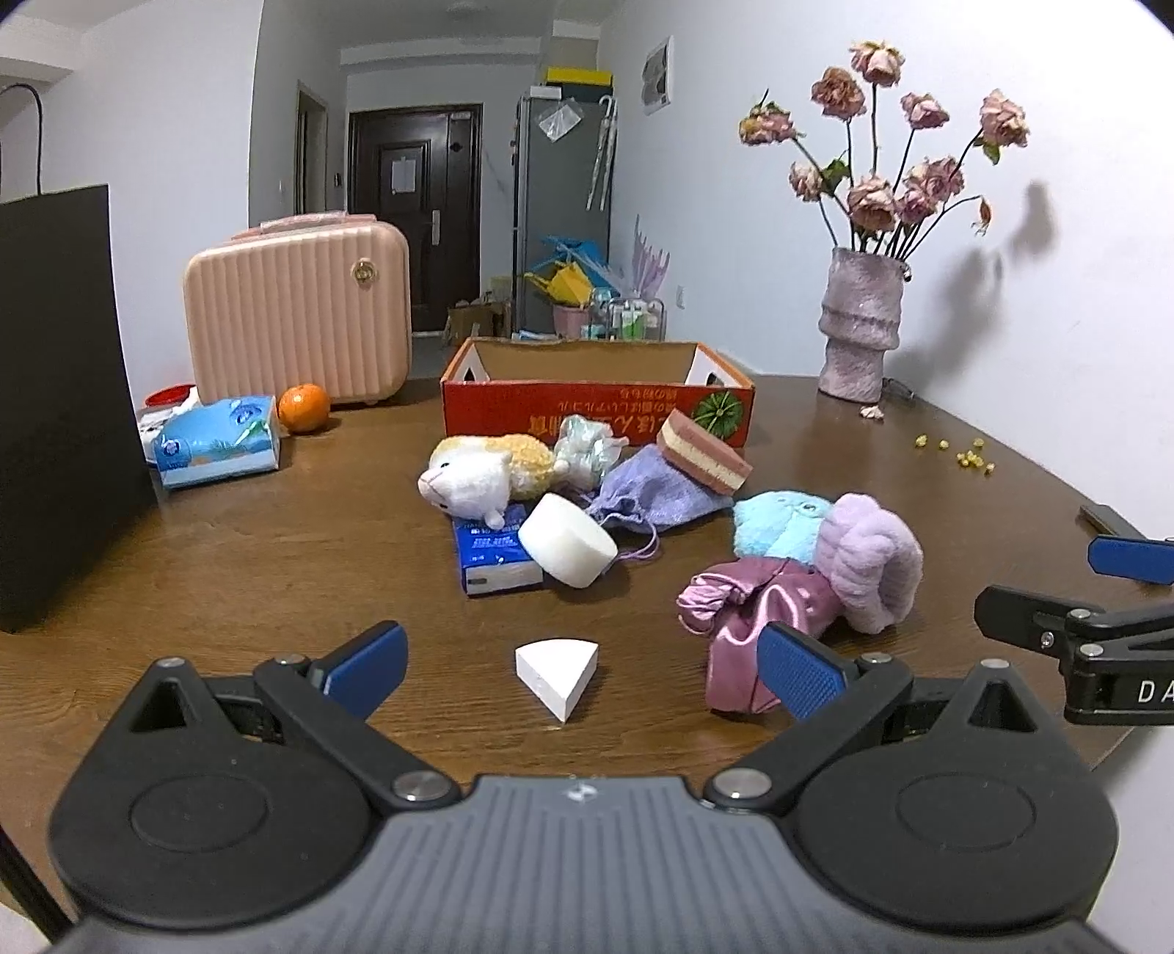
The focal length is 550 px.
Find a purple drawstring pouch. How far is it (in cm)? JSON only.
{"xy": [646, 494], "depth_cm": 42.4}
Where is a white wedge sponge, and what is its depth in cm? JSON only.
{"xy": [556, 671], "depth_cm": 26.6}
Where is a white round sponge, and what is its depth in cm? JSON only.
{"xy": [564, 541], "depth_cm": 32.9}
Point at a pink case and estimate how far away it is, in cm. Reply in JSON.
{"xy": [303, 299], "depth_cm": 58.2}
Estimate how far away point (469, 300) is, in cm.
472.3
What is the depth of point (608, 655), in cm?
30.6
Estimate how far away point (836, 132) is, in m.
0.980
